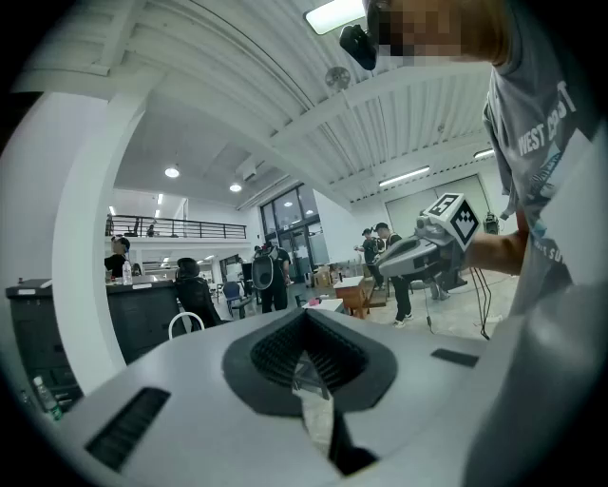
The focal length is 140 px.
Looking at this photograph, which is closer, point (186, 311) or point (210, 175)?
point (186, 311)

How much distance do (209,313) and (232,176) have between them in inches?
216.63

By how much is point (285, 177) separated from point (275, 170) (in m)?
0.502

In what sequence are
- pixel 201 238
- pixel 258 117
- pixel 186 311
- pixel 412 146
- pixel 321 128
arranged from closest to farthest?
pixel 186 311 → pixel 258 117 → pixel 321 128 → pixel 412 146 → pixel 201 238

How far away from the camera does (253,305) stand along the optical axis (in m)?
3.532

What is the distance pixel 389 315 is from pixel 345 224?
3269 millimetres

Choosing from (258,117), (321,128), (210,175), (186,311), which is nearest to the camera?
(186,311)

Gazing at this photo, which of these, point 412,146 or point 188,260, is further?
point 412,146

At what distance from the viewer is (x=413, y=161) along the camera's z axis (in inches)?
97.29

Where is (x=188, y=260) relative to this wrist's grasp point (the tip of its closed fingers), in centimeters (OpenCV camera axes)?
(-98.1, 12.5, 90.6)

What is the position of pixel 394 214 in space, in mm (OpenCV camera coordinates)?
(2898, -784, 4072)

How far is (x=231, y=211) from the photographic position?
7169 mm

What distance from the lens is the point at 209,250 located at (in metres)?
5.834

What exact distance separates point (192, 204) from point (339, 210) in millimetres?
6239

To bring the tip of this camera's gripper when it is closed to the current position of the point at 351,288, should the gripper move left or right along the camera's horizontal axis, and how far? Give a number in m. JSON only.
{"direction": "right", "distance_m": 0.751}

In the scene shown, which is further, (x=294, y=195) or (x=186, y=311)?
(x=294, y=195)

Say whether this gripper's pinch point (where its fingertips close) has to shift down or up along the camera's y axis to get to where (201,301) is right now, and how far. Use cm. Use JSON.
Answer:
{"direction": "down", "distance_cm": 44.6}

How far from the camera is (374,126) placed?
165.0cm

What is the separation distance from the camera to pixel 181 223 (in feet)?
16.757

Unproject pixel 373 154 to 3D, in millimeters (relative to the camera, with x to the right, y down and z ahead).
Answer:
(1333, -1606, 2327)

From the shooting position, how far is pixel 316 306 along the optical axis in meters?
1.457

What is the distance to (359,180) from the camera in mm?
2991

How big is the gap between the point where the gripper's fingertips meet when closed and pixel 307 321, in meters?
0.015

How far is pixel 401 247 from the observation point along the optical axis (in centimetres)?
24.1

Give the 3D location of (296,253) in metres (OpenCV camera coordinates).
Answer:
(-0.285, 0.611, 6.046)

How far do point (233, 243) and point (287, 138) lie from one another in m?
6.418

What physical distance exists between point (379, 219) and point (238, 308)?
4525 mm
